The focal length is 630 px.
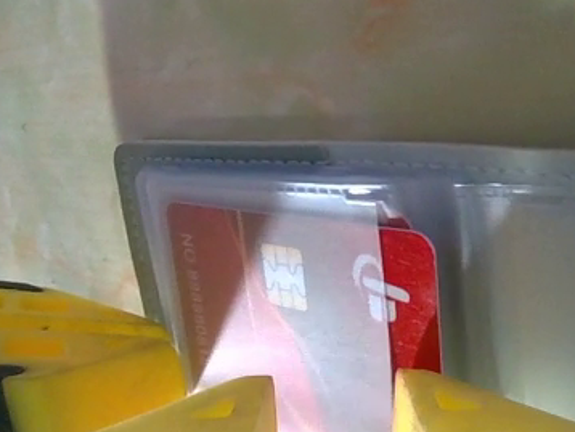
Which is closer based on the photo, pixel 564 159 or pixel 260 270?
pixel 564 159

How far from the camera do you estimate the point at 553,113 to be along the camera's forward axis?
0.259ft

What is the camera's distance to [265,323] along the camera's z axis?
11.4cm

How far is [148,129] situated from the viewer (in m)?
0.136

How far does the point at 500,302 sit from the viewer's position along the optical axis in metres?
0.092

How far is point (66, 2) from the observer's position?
142 millimetres

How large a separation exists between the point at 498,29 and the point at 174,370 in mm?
88

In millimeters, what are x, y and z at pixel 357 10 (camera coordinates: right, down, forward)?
(11, -32, 93)

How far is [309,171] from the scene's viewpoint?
4.11 inches

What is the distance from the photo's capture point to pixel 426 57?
88 millimetres

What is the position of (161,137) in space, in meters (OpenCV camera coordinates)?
(-0.027, -0.017, 0.134)

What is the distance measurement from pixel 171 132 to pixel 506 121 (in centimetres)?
7.3

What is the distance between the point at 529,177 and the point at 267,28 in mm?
51

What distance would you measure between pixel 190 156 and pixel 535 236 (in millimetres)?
71

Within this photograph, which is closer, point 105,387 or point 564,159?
point 564,159

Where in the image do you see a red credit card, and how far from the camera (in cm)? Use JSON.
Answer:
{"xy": [289, 278], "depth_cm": 10.6}

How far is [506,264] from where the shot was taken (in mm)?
90

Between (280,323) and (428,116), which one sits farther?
(280,323)
